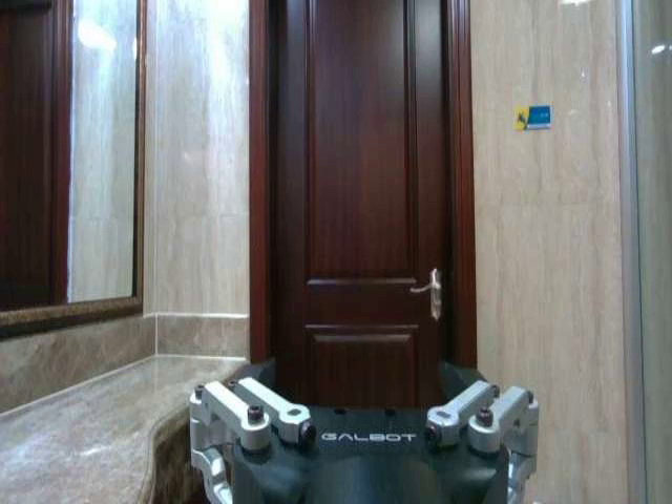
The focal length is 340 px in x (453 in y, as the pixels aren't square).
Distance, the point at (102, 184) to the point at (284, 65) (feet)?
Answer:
2.6
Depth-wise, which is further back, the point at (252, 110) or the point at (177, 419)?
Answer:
point at (252, 110)
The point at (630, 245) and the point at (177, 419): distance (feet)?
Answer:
4.7
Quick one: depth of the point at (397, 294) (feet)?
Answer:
4.3
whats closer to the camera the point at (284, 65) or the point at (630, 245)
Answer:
point at (630, 245)
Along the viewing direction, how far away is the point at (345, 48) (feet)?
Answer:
4.5
